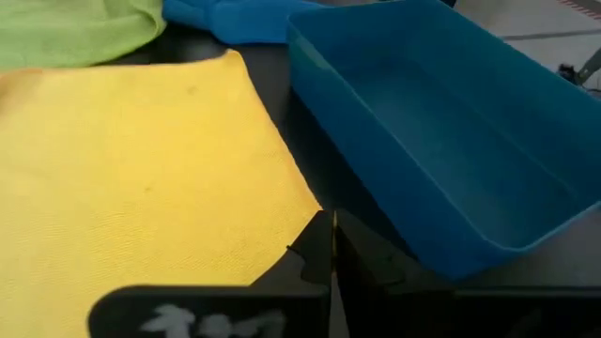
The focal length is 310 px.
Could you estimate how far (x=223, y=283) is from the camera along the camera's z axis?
0.176 metres

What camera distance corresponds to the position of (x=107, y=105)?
0.254 meters

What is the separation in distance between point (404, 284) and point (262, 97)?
26.2 cm

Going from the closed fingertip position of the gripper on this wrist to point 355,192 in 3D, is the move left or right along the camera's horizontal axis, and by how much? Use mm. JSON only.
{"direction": "right", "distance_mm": 31}

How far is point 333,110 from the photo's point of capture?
0.784 ft

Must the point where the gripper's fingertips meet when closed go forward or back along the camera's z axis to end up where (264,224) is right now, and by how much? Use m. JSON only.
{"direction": "forward", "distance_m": 0.096}

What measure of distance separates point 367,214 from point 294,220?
0.055 metres

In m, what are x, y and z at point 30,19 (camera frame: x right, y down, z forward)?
(-0.281, -0.158, 0.314)

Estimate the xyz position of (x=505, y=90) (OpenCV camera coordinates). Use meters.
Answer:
(0.196, -0.078, 0.291)

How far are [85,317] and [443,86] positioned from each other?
37.3 cm

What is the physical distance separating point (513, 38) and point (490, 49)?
2641 millimetres

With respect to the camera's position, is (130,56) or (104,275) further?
(130,56)

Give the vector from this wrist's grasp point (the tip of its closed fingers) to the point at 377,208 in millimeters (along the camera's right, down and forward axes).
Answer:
(46, 9, 117)

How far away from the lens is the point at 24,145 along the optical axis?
22.2 centimetres

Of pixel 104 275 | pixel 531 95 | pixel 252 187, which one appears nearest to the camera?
pixel 104 275

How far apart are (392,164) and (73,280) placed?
196 millimetres

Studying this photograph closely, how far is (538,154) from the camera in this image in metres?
0.278

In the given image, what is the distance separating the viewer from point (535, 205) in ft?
0.810

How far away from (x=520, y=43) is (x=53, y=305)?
294.5cm

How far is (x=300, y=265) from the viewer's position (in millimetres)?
66

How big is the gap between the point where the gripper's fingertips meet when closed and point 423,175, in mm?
79

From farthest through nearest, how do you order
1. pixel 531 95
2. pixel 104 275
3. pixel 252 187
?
pixel 531 95
pixel 252 187
pixel 104 275

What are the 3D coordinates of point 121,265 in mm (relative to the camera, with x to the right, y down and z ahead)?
(-105, 55, 178)

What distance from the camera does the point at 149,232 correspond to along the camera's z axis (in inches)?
7.51

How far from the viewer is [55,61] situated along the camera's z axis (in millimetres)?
288

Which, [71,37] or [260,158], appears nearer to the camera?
[260,158]

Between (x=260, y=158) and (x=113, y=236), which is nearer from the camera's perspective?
(x=113, y=236)
